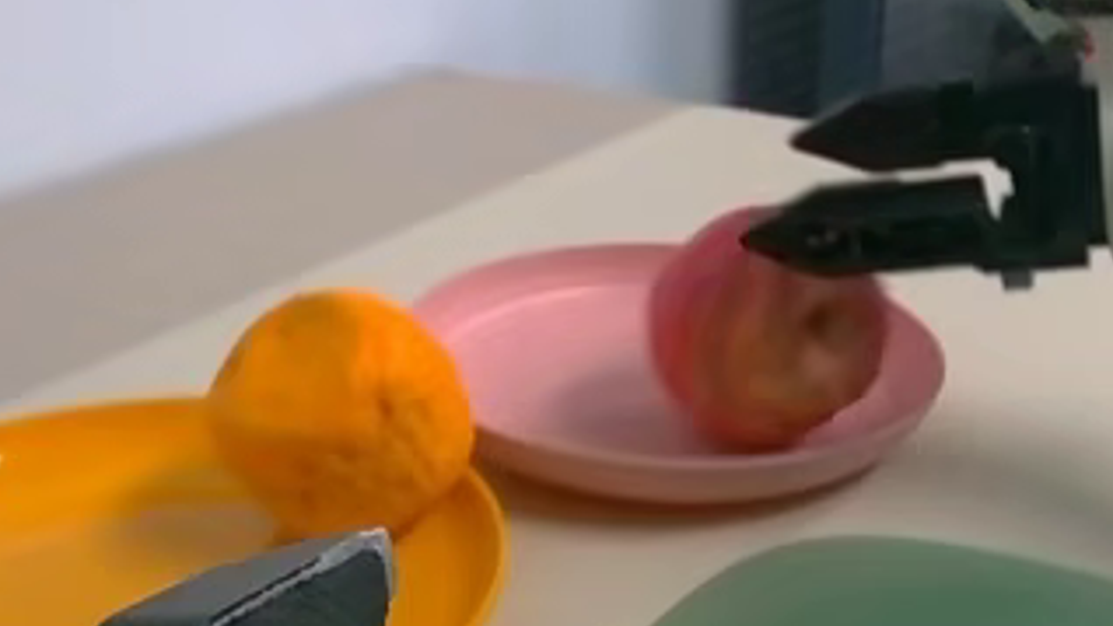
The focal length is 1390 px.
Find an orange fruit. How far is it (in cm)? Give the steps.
Location: (341, 417)
Edges: (259, 318), (424, 508)
Apparent span = sqrt((424 - 259)**2 + (508 - 318)**2) = 252 px
Physical span ~ 6.8 cm
Depth = focal length * physical span / apparent span = 1390 * 6.8 / 252 = 37.5 cm
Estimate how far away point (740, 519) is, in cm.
42.7
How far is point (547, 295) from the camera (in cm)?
56.6
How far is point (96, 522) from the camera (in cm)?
40.7
